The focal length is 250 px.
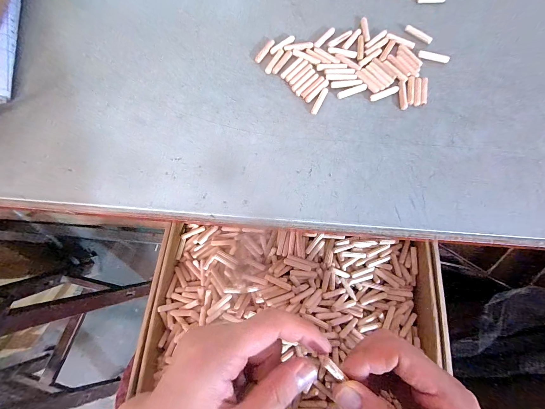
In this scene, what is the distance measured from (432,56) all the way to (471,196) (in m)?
0.14

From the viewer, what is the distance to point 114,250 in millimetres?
1056

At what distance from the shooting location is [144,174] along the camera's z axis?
22.6cm

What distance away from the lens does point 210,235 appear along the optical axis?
0.30 metres

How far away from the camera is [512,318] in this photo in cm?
49.9

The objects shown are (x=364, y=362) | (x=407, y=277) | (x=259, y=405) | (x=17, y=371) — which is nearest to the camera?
(x=259, y=405)

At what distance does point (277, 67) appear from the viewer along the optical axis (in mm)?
249

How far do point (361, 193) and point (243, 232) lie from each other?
0.14m

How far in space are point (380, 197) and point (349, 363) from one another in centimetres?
13.0

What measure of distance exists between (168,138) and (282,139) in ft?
0.35

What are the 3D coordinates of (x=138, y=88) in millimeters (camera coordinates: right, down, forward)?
(-132, -115, 248)

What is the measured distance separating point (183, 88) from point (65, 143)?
121 millimetres

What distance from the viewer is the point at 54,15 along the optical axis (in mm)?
272

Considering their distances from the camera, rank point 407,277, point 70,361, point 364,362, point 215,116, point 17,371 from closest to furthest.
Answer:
point 364,362 → point 215,116 → point 407,277 → point 17,371 → point 70,361

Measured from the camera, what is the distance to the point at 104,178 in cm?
22.7

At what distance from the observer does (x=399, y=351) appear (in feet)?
0.56

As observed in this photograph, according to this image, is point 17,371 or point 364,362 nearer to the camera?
point 364,362

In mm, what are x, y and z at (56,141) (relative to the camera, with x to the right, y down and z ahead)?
(-202, -59, 235)

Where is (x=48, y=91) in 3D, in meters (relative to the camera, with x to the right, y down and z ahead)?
(-0.220, -0.110, 0.247)

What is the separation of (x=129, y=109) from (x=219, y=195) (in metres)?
0.12

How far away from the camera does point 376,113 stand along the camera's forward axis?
0.776 ft

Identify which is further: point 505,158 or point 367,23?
point 367,23
